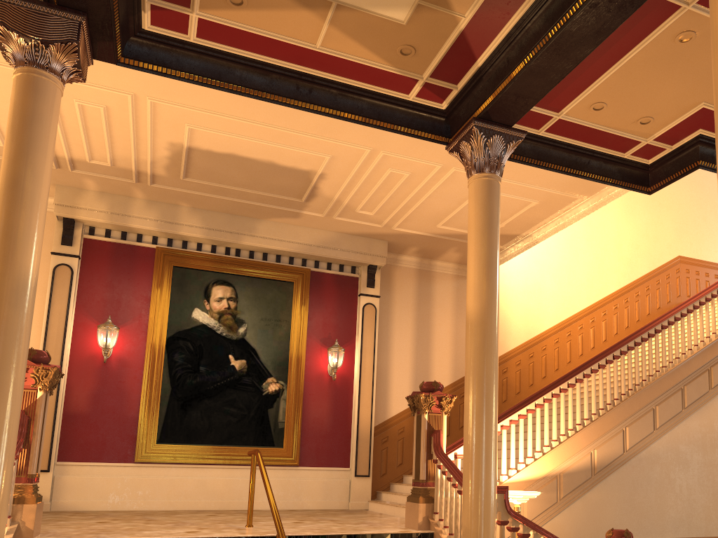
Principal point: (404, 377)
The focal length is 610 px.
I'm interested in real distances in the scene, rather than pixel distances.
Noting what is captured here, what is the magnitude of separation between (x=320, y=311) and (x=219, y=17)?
18.8 ft

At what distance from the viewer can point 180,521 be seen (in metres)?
7.58

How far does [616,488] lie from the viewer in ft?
27.6

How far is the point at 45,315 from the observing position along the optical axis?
904cm

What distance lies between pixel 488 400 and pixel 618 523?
11.4 feet

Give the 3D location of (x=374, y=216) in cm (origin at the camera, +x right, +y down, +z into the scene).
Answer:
(-57, -264, 999)

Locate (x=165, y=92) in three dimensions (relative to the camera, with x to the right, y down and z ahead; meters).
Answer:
(-2.73, -3.17, 6.76)

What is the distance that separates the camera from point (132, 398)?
9448 millimetres

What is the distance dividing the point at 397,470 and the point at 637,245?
787 cm

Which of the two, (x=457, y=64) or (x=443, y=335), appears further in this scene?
(x=443, y=335)

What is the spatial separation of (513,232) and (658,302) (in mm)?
5506

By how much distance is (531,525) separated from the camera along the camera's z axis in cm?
633

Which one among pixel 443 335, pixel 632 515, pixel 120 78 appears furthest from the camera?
pixel 443 335

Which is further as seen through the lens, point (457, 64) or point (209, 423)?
point (209, 423)

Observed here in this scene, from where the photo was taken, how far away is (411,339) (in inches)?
460

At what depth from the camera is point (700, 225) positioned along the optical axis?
595 inches

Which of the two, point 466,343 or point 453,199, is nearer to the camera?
point 466,343

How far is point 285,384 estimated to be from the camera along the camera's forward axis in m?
10.4

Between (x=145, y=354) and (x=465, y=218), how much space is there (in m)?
5.53

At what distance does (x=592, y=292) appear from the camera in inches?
533

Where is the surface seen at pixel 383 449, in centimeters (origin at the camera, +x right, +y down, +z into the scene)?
(-42, 132, 1116)

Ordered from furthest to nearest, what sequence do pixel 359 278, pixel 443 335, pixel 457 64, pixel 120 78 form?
pixel 443 335
pixel 359 278
pixel 120 78
pixel 457 64

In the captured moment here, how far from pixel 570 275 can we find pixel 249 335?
7104 mm
